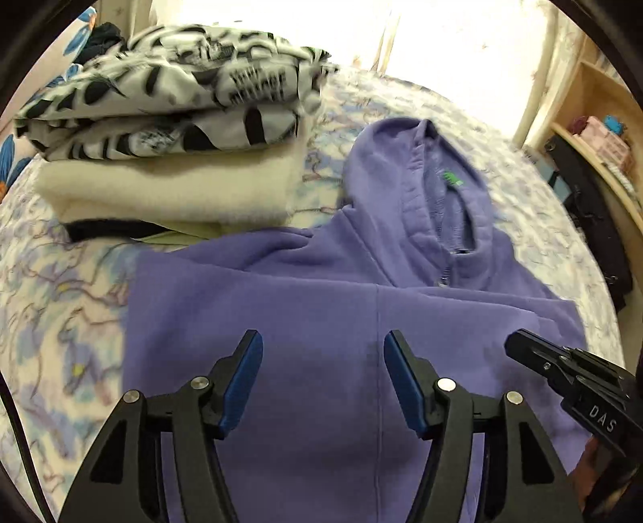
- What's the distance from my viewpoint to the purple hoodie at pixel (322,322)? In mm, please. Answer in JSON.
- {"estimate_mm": 144}
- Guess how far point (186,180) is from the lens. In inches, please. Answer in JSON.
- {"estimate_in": 5.8}
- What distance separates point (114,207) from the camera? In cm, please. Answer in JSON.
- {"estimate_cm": 14.3}
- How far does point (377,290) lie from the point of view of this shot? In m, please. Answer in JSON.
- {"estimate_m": 0.160}
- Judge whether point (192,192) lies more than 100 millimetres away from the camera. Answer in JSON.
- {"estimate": true}
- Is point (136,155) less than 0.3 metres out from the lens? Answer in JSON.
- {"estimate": true}
